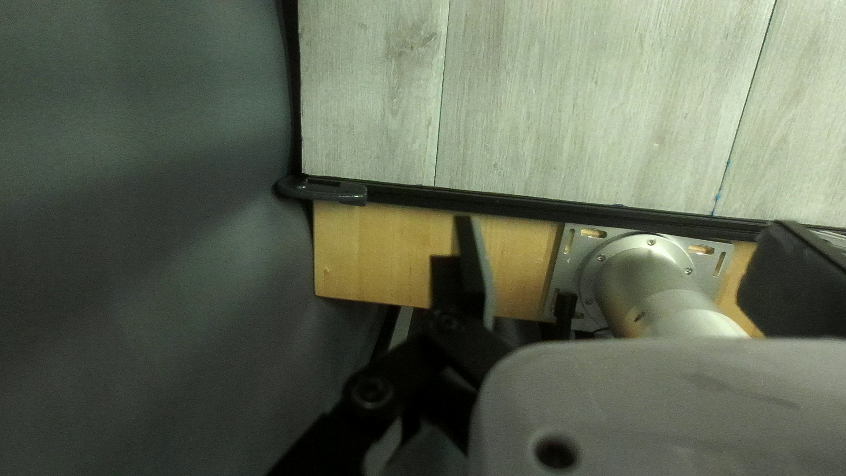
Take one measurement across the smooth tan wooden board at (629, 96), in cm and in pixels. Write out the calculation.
Physical size ~ 30.3 cm
Opposite edges: (444, 82), (742, 106)
Apparent size = sqrt((742 - 444)**2 + (106 - 82)**2) = 299 px
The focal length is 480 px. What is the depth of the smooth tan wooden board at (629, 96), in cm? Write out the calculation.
Depth = focal length * physical size / apparent size = 480 * 30.3 / 299 = 48.6 cm
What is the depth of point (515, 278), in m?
0.57
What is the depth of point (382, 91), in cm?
51.5
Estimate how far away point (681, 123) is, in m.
0.49
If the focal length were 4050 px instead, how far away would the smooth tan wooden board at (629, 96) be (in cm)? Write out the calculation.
Depth = focal length * physical size / apparent size = 4050 * 30.3 / 299 = 410.4 cm
